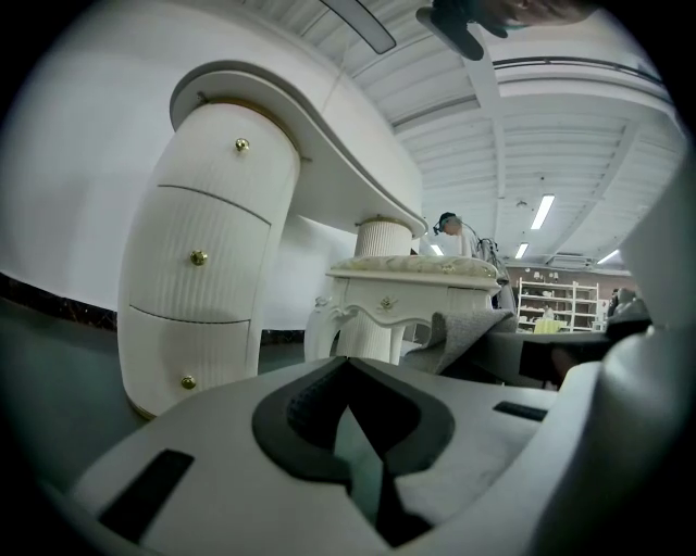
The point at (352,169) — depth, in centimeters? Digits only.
45.3
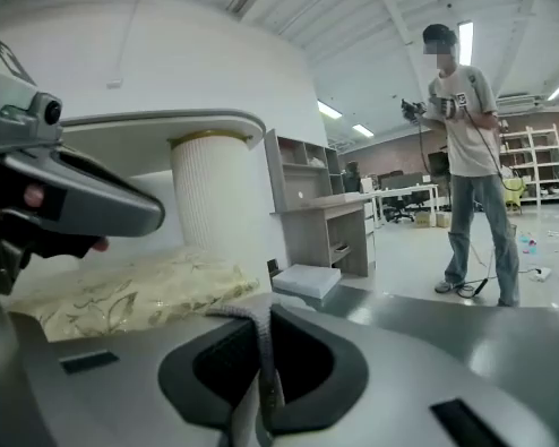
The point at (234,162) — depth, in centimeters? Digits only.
50.0
